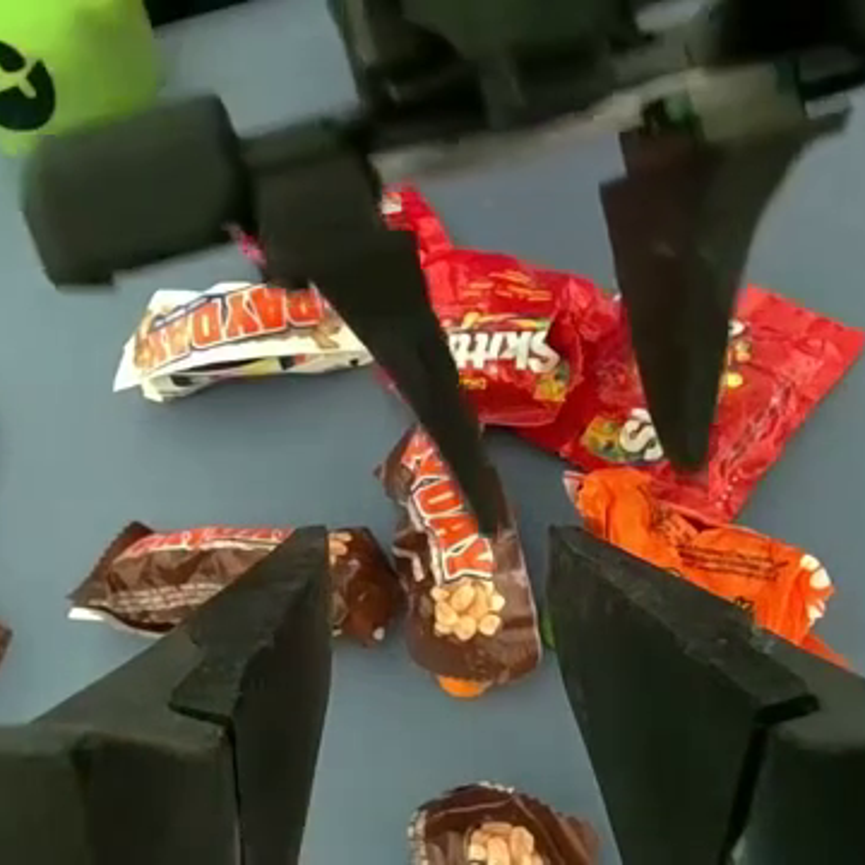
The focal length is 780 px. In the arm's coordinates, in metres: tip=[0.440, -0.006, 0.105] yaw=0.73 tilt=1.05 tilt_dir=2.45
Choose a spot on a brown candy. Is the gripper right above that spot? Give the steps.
Brown candy: at (484, 827)
Spot straight below the gripper: (525, 782)
Gap right in the image: about -0.008 m
Gap up in the image: about -0.014 m
Image right, in the arm's axes = (cos(yaw), sin(yaw)) = (cos(0.73), sin(0.73)) = (0.745, 0.667)
Image up, in the arm's axes = (-sin(yaw), cos(yaw)) = (-0.667, 0.745)
Move = gap right * image right + gap up * image up = -0.008 * (0.745, 0.667) + (-0.014) * (-0.667, 0.745) = (0.003, -0.016) m
Target = tip + move = (0.440, -0.006) + (0.003, -0.016) = (0.443, -0.022) m
Distance to move = sqrt(0.003^2 + (-0.016)^2) = 0.016 m
Lined up (within 0.02 m)? 0.016 < 0.02, so yes
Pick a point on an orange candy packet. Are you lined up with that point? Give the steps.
Orange candy packet: at (760, 573)
Spot straight below the gripper: (525, 782)
Gap right in the image: about 0.062 m
Gap up in the image: about 0.036 m
Image right, in the arm's axes = (cos(yaw), sin(yaw)) = (cos(0.73), sin(0.73)) = (0.745, 0.667)
Image up, in the arm's axes = (-sin(yaw), cos(yaw)) = (-0.667, 0.745)
Move = gap right * image right + gap up * image up = 0.062 * (0.745, 0.667) + 0.036 * (-0.667, 0.745) = (0.022, 0.068) m
Target = tip + move = (0.440, -0.006) + (0.022, 0.068) = (0.462, 0.062) m
Distance to move = sqrt(0.022^2 + 0.068^2) = 0.071 m
Lined up (within 0.02 m)? 0.071 >= 0.02, so no
